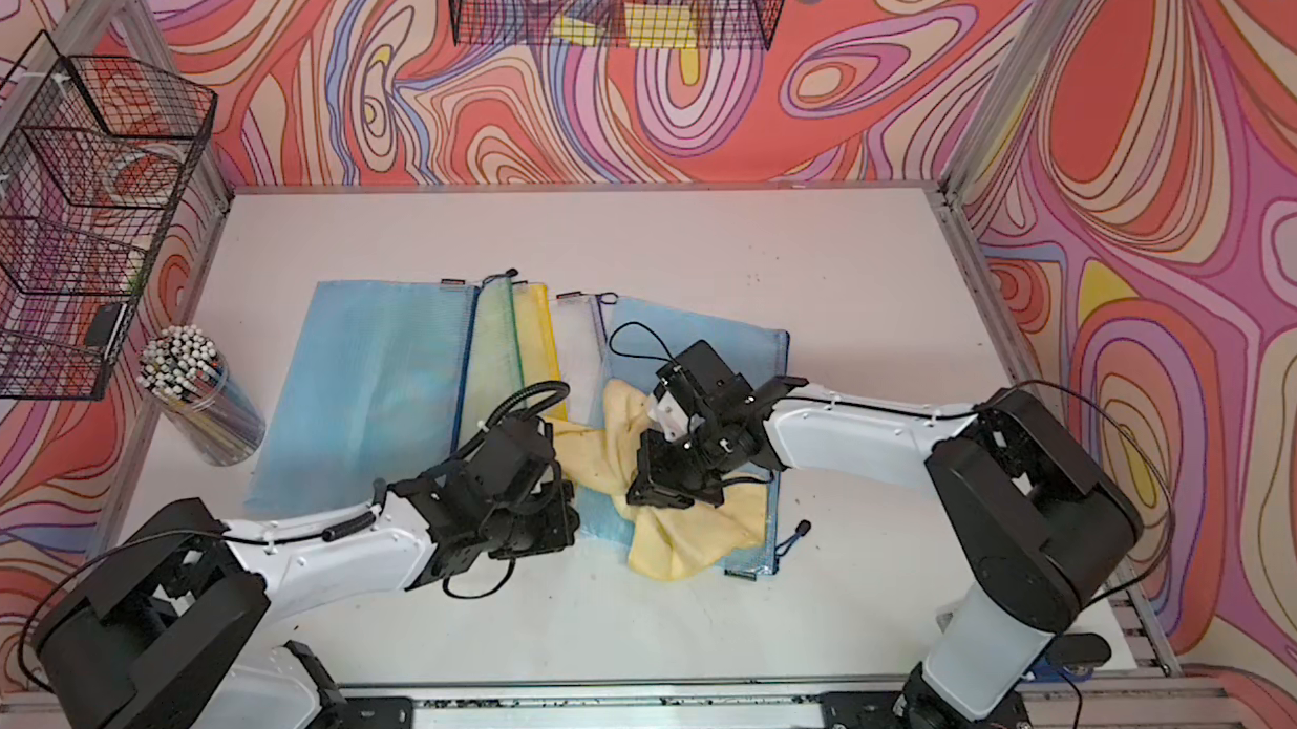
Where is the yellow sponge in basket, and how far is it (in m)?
(662, 23), 0.932 m
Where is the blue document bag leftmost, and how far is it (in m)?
(374, 380), 1.013 m
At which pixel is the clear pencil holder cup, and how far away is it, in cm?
(184, 370), 80.9 cm
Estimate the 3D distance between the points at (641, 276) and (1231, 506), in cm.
68.6
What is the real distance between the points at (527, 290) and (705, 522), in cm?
41.0
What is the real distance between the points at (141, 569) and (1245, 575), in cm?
97.0
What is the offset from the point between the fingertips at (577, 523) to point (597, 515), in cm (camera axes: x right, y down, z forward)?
2.4, -0.2, 2.3
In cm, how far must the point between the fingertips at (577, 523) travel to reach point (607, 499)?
5.1
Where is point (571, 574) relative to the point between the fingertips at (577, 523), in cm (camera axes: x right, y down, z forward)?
-0.7, 5.6, -0.1
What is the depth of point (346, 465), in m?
0.940
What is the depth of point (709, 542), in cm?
83.6
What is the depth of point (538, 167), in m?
1.243
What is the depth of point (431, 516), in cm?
62.9
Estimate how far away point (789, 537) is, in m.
0.876
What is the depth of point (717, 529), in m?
0.841
